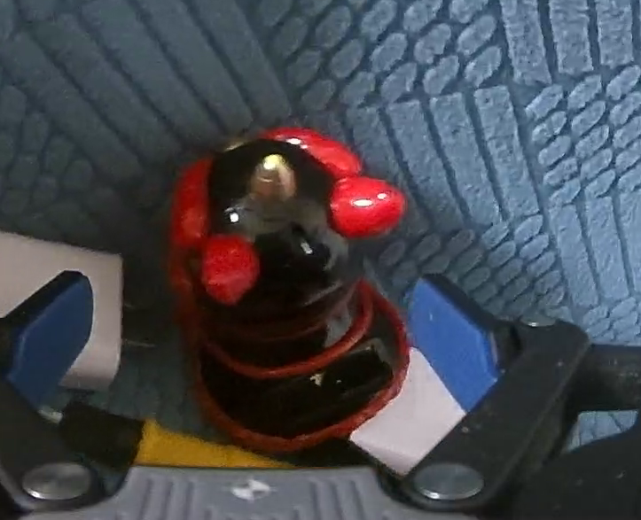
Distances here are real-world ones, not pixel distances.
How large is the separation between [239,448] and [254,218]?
0.270ft

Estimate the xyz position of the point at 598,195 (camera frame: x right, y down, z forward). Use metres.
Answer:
(0.090, -0.018, 0.201)

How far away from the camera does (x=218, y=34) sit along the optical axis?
14.1 cm

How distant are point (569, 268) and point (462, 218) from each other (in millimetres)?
55

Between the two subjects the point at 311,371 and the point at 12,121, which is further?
the point at 311,371

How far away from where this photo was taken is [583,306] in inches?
9.80

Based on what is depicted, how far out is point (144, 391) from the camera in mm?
198

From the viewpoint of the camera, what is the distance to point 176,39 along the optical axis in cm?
14.1

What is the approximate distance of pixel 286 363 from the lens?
0.581 feet

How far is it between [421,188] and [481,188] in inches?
0.72

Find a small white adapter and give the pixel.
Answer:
[31,274]

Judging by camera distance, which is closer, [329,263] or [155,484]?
[155,484]

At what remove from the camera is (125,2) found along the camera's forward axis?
0.130 metres

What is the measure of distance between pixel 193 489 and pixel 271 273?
0.304 feet

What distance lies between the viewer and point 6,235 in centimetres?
18.1

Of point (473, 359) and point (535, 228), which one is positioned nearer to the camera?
point (473, 359)

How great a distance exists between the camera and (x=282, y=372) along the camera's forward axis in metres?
0.178

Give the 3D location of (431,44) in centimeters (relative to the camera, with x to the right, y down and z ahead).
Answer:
(2.7, -5.1, 15.1)
